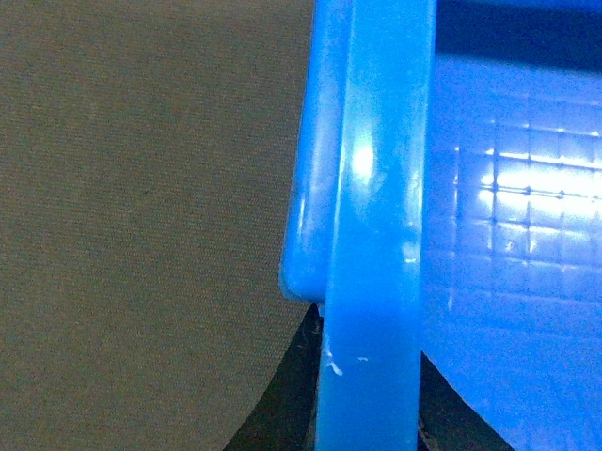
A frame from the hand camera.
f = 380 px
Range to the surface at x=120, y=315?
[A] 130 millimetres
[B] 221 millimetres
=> B
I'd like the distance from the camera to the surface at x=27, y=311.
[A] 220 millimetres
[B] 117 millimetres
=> A
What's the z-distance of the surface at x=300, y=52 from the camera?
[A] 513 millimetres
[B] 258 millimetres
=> B
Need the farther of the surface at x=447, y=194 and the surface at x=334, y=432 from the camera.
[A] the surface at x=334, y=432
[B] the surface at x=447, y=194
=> B
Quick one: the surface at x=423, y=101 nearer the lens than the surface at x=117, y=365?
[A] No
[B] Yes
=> B
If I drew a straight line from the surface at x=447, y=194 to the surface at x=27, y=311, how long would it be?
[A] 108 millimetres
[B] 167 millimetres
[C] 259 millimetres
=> C
